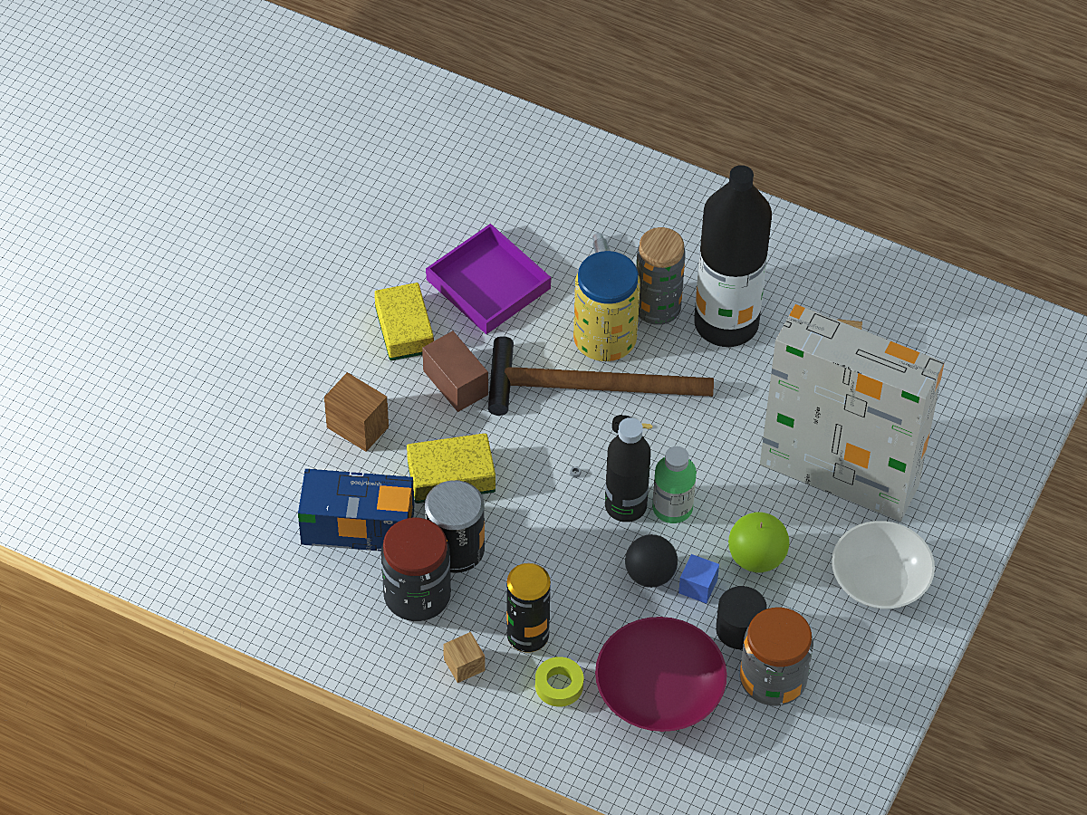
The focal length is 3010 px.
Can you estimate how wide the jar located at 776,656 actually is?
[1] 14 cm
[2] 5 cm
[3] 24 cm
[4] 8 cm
4
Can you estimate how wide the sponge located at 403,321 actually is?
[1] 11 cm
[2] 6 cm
2
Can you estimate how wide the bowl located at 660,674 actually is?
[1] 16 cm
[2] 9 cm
1
